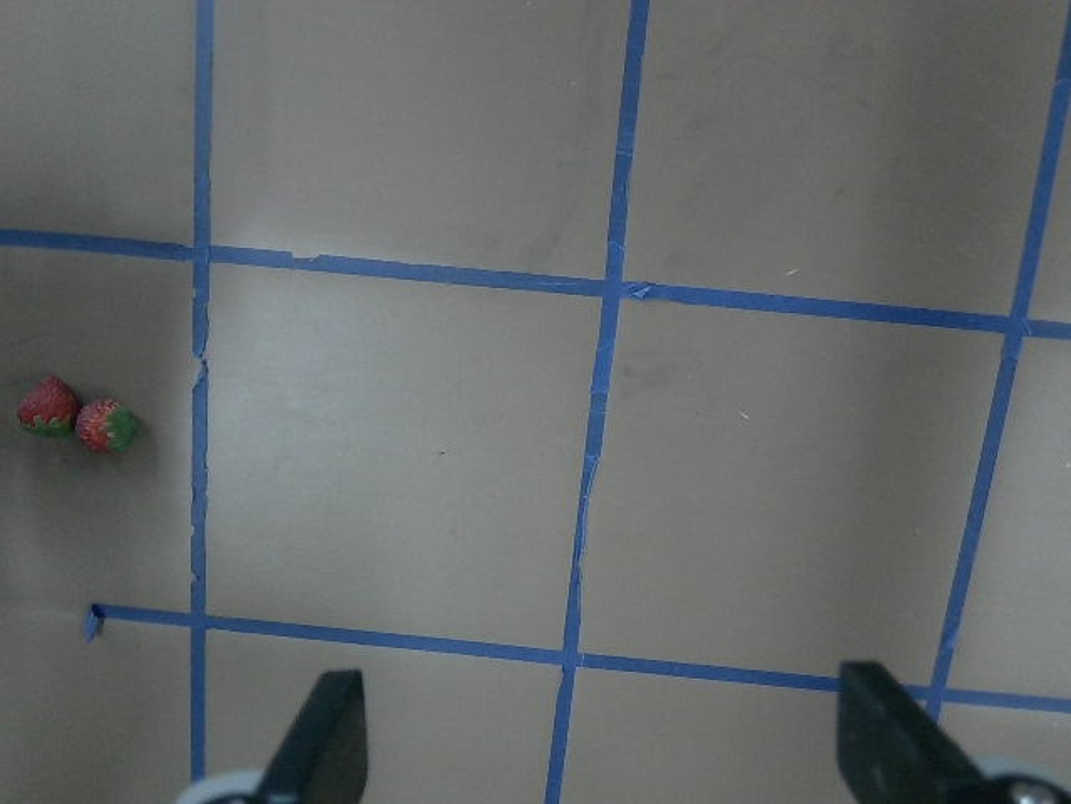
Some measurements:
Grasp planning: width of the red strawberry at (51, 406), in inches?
Around 1.2 in across.
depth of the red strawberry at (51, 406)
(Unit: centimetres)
Estimated at 45.8 cm.
